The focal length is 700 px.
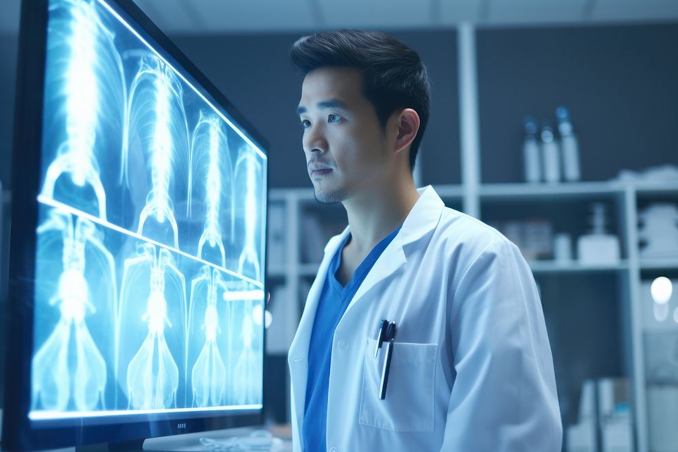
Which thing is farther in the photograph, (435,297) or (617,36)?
(617,36)

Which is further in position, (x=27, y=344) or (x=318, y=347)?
(x=318, y=347)

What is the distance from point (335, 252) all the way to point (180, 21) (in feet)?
8.17

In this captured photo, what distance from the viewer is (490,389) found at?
89cm

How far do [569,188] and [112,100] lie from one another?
2443mm

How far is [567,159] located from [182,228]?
7.72 feet

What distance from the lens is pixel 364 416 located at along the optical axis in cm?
99

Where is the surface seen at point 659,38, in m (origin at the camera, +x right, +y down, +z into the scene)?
(1.49, -0.87, 3.26)

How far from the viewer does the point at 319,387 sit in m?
1.14

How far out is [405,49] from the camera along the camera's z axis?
49.2 inches

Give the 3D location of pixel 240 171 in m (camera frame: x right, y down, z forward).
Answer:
(-0.16, -0.09, 1.16)

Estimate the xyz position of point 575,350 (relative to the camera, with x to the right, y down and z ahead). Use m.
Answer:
(1.03, 0.54, 3.05)

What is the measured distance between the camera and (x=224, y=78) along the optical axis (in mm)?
3401

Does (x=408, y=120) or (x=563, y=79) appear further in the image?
(x=563, y=79)

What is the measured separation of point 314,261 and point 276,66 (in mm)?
1013

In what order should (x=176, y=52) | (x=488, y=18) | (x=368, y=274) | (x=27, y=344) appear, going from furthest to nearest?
1. (x=488, y=18)
2. (x=368, y=274)
3. (x=176, y=52)
4. (x=27, y=344)

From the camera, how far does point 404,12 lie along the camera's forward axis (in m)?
3.41

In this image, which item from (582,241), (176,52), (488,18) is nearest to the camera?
(176,52)

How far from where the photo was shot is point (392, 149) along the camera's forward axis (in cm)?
122

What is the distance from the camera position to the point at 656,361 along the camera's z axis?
2790 mm

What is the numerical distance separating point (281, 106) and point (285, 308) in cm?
102

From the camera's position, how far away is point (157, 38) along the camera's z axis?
84cm

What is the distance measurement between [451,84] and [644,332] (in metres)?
1.38
